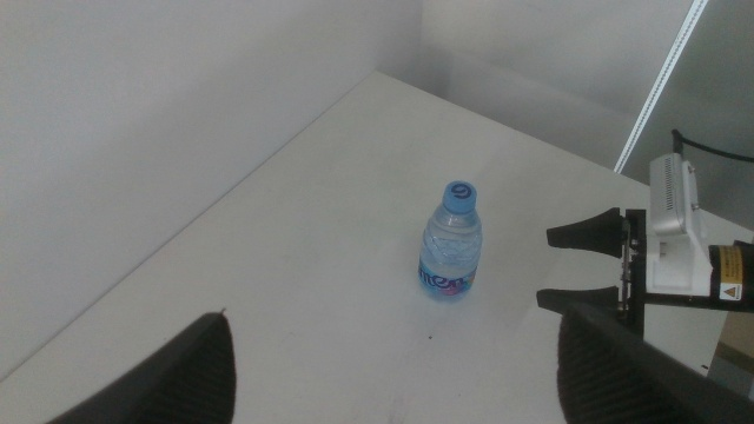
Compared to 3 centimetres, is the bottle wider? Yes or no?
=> yes
